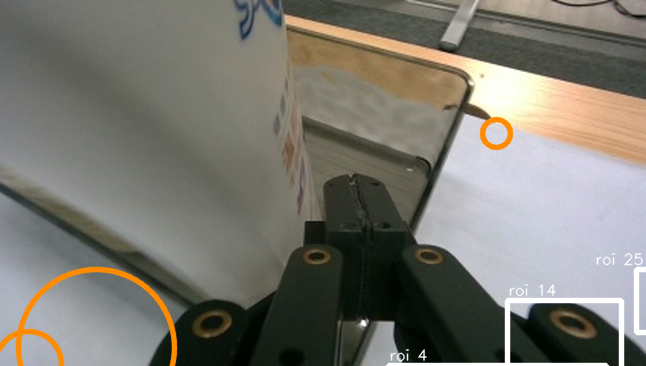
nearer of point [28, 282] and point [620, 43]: Point [28, 282]
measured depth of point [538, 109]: 27.0 cm
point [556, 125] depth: 26.0 cm
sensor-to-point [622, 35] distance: 123.6 cm
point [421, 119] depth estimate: 20.1 cm
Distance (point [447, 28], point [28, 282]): 150.2 cm
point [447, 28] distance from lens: 133.9 cm
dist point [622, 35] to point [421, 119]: 157.5 cm
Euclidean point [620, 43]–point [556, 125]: 140.8 cm
